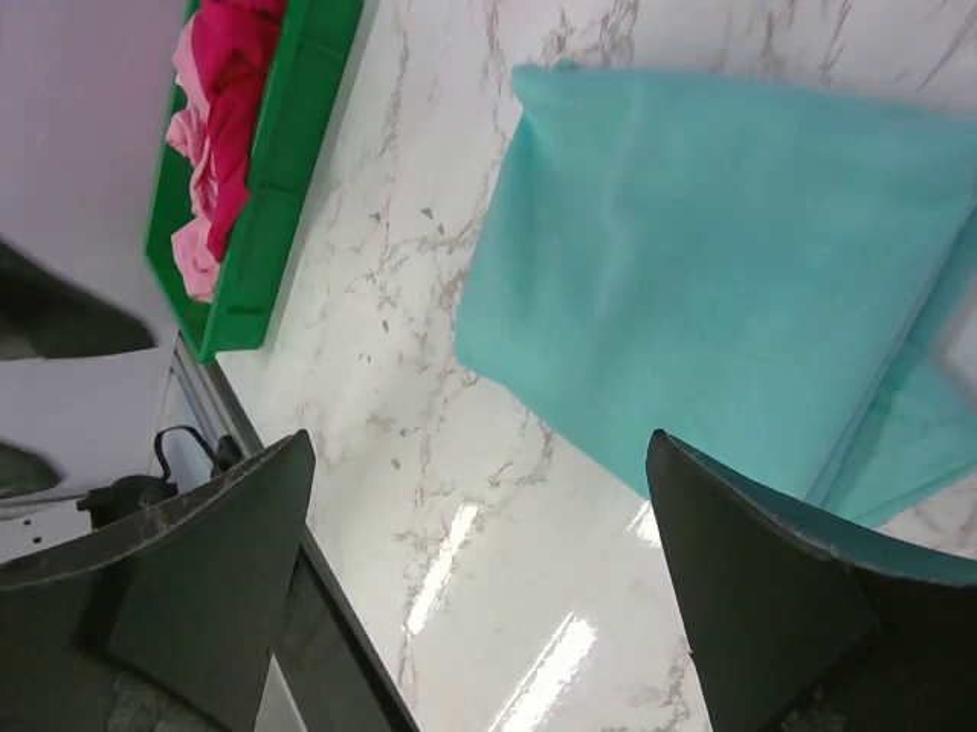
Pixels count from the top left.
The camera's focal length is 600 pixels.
Operator: Toward which side of the frame must the green plastic tray at (321, 26) be moved to get to the teal cloth at (710, 252)? Say left or right.
Robot: right
Operator: For reaching the green plastic tray at (321, 26), does the teal cloth at (710, 252) go up or down in the picture?
Robot: up
Operator: In camera depth, does carrying the teal cloth at (710, 252) to the green plastic tray at (321, 26) take it farther from the lens or closer to the lens?
Robot: farther
